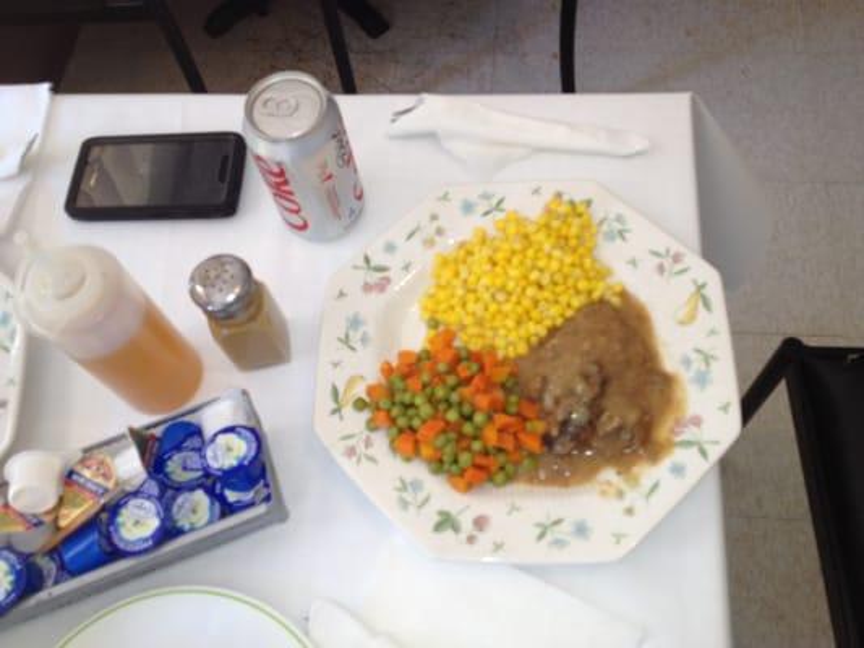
**Question:** So how far away from us is the spot at pixel (x=414, y=149) in this picture?
**Answer:** approximately 34.3 inches

**Question:** depth from camera for the folded white napkin seen at (x=504, y=133)
**Answer:** approximately 33.5 inches

**Question:** What's the 3D distance the folded white napkin seen at (x=504, y=133) to the red and silver soda can seen at (x=303, y=154)?
**Answer:** approximately 7.1 inches

